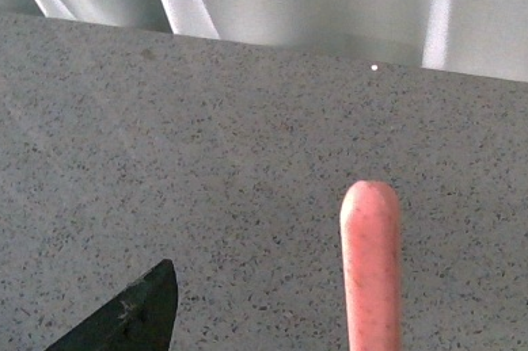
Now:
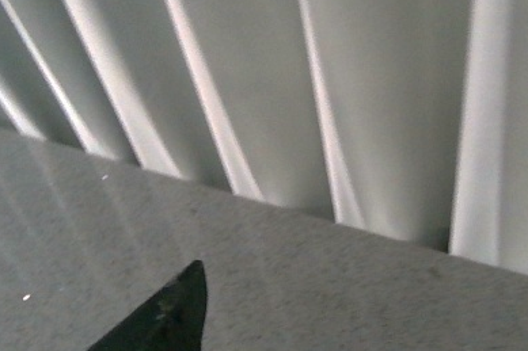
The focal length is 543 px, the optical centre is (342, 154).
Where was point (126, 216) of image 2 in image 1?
out of view
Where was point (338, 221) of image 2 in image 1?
[43, 15]
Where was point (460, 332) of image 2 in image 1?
[161, 112]
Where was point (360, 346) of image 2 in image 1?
[44, 142]
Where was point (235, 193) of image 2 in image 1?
out of view
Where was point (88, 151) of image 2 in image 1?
out of view
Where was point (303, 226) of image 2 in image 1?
out of view
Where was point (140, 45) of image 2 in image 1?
out of view
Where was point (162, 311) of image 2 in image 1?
on the gripper
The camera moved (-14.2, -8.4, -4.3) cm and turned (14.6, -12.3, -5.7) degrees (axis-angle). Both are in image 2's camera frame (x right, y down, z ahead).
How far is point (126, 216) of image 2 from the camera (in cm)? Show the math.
Match in image 1: out of view, so can't triangulate
Estimated depth ≈ 62.8 cm
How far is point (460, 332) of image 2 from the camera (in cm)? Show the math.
Match in image 1: (161, 112)
Lens distortion: small
Corrected for the turn = (161, 112) rotated by (-14.6, 12.3, 5.7) degrees = (281, 239)
Shift in x = 281 − 460 = -179 px
Pixels from centre = 281 − 342 = -61 px
Depth = (focal length × move right − pixels from centre × move ahead) / shift = (543 × (-14.2) − (-61) × (-4.3)) / (-179) = (-7710.6 − 262.3) / (-179) = -7972.9 / (-179) = 44.5 cm
